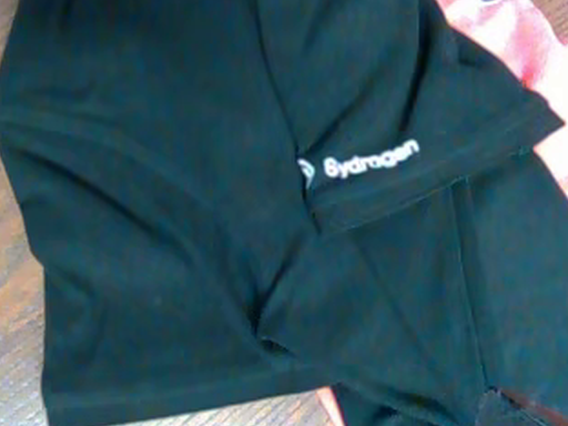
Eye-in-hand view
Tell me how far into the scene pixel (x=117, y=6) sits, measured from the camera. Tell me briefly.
11.8 in, roughly.
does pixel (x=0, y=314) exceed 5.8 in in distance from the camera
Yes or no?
Yes
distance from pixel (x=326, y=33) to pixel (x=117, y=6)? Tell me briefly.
approx 4.4 in
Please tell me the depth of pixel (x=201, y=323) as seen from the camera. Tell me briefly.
Close to 11.7 in.
